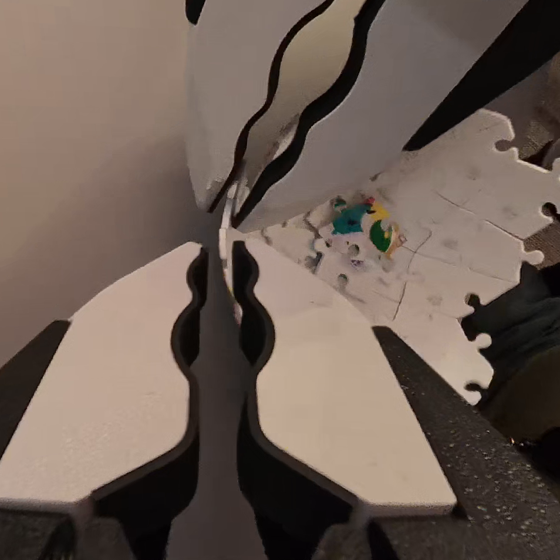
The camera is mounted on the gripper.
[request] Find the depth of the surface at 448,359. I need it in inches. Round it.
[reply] 8 in
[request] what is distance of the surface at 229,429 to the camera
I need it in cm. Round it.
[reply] 19 cm
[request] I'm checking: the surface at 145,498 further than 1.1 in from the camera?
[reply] yes
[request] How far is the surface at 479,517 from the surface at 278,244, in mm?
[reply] 134 mm
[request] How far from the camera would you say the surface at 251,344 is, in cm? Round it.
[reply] 10 cm
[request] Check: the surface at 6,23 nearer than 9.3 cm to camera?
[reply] no
